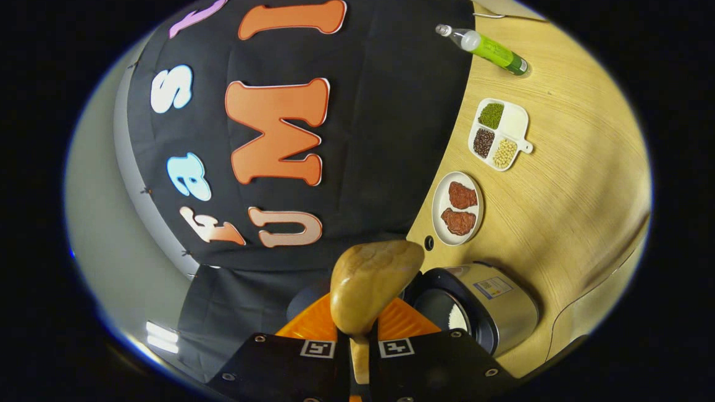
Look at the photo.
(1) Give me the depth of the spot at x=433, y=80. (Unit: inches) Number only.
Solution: 16.6
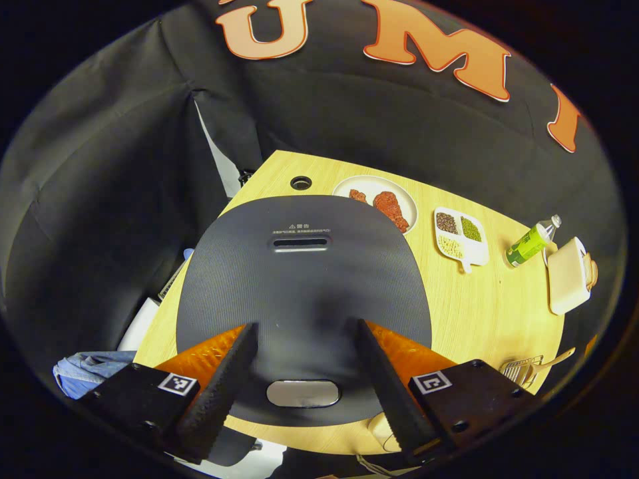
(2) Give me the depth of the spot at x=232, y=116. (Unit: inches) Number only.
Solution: 26.5
